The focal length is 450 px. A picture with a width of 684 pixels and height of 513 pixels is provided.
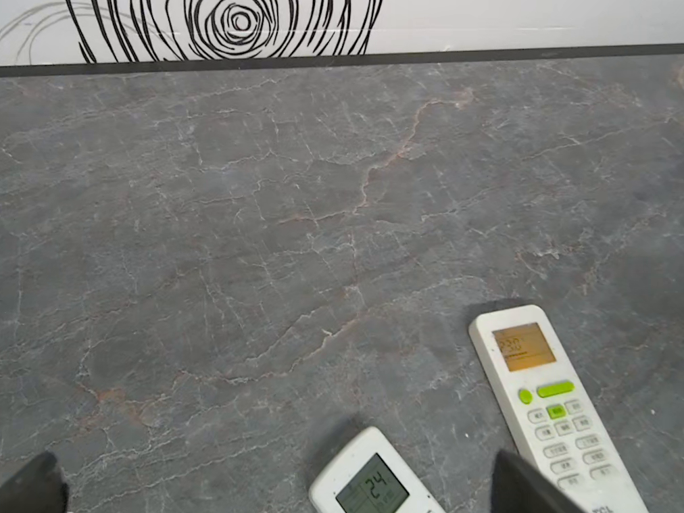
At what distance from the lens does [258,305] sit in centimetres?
32.6

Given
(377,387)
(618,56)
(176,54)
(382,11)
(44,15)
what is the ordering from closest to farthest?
(377,387), (44,15), (176,54), (382,11), (618,56)

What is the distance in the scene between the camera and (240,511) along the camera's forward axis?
269 millimetres

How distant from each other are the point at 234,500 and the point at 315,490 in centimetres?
4.8

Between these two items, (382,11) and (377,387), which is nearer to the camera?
(377,387)

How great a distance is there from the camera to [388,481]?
0.922 ft

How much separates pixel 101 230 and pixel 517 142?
386 mm

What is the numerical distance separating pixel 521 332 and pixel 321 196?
0.175 metres

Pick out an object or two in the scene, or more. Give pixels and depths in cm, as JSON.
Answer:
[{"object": "grey-green screen", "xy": [372, 497], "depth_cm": 27.5}]

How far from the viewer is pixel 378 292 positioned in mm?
353

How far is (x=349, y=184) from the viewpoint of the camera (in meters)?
0.394

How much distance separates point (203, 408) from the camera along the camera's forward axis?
288 millimetres

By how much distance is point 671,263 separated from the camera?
424mm

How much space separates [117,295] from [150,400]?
7.4 cm

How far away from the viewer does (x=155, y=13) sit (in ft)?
1.352

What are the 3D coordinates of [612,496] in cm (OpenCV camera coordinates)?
(15.5, 13.0, 30.5)

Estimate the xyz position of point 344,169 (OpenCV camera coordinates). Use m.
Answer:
(-0.001, -0.072, 0.400)

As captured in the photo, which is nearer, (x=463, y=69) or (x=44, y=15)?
(x=44, y=15)
